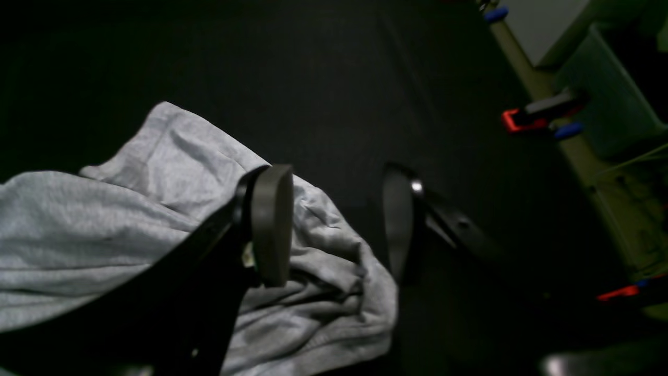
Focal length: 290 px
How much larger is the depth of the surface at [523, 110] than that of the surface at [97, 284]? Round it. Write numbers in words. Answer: four inches
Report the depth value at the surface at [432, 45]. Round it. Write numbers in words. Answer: fifteen inches
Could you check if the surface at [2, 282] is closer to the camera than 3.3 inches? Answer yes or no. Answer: no
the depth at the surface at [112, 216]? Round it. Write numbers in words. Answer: nine inches
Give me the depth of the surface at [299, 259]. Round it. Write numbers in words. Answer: nine inches
